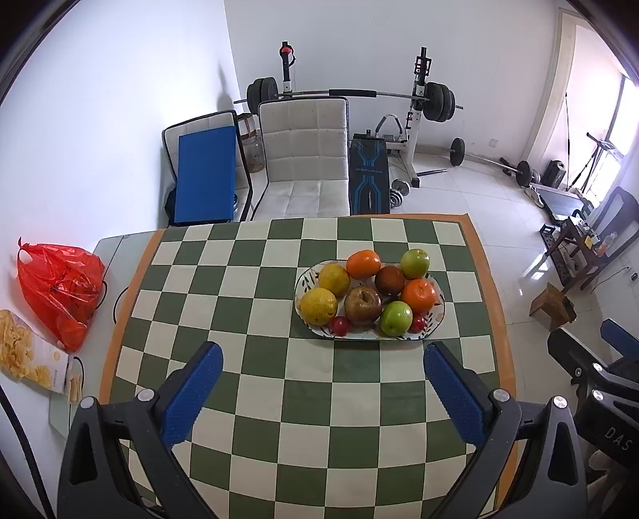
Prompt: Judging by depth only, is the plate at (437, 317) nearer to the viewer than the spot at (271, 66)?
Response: yes

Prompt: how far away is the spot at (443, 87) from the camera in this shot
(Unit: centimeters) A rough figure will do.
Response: roughly 119 centimeters

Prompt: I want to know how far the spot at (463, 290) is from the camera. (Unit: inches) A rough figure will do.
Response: roughly 17 inches

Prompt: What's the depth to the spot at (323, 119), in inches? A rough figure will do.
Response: roughly 35 inches

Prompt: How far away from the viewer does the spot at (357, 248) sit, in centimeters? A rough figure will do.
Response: roughly 51 centimeters

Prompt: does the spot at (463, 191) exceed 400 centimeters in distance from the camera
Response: no

